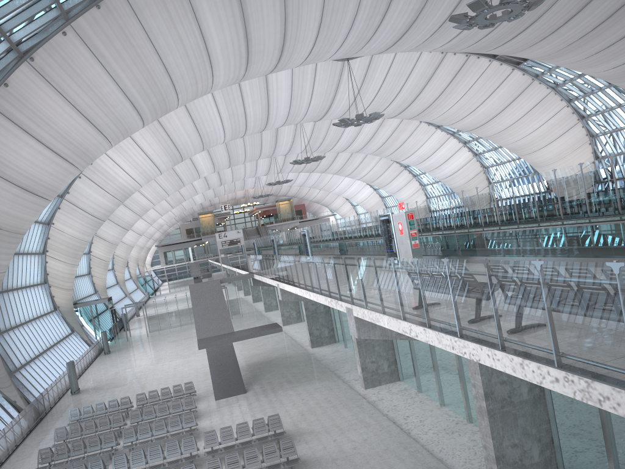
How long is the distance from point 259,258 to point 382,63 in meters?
24.0

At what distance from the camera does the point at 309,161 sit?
59152 millimetres

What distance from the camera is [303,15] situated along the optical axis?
85.9ft

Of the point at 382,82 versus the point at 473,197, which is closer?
the point at 473,197

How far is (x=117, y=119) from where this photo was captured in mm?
26105

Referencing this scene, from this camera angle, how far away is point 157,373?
32323 mm

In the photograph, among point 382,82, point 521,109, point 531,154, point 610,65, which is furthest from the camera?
point 531,154

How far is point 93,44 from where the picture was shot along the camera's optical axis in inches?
862

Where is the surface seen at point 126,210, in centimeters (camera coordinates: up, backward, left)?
(259, -5974, 2051)

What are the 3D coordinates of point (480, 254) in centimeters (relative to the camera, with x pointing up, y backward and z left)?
(-56, -1539, -477)

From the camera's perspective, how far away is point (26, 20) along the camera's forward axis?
18.6 metres

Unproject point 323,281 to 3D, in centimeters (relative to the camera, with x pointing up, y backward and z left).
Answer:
(-121, -1406, -28)

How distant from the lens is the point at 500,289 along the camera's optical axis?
5.95 meters

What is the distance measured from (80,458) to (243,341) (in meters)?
19.3

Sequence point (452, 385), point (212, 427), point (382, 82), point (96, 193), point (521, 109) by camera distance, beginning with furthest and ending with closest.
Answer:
point (521, 109)
point (382, 82)
point (96, 193)
point (212, 427)
point (452, 385)

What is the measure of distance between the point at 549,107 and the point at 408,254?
1517 inches

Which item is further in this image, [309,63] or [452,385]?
[309,63]

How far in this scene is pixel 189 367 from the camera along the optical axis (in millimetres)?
32267

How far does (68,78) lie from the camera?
22.4m

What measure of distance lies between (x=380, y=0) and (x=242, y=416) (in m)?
20.7

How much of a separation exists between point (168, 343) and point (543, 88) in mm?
38330

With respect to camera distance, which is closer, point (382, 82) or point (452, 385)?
point (452, 385)

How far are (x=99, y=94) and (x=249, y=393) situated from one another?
1492cm
